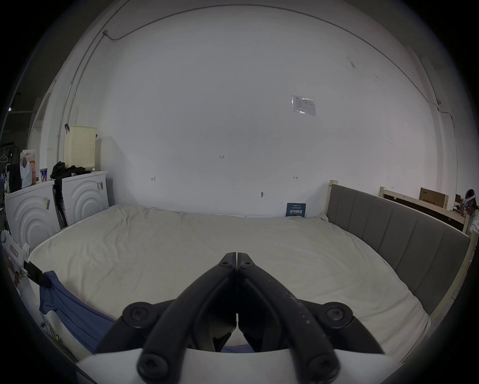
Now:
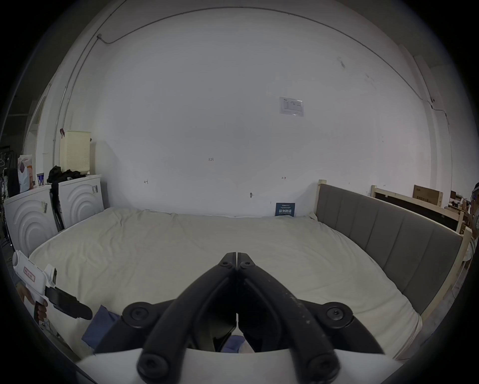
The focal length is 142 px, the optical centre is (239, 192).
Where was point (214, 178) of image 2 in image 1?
[224, 176]
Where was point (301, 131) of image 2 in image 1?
[313, 130]
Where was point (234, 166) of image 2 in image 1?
[245, 164]
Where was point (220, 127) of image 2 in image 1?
[231, 124]
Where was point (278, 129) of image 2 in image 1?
[289, 128]
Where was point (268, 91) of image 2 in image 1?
[279, 89]
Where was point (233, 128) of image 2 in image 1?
[244, 126]
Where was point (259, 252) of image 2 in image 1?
[273, 253]
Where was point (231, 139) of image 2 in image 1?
[242, 137]
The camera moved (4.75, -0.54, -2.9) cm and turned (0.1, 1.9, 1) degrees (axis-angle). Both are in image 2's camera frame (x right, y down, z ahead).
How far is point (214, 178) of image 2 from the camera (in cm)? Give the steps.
Same point in image 1: (224, 176)
Lens distortion: small
With the camera's turn undone = (224, 176) rotated by (-0.1, -1.9, -1) degrees = (219, 176)
Parallax in x = 219 - 214 = 5 px, too small to triangulate
Depth by eye: about 115.4 cm
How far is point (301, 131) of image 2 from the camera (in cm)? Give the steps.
Same point in image 1: (313, 130)
Lens distortion: too large to triangulate
Depth by eye: about 109.1 cm
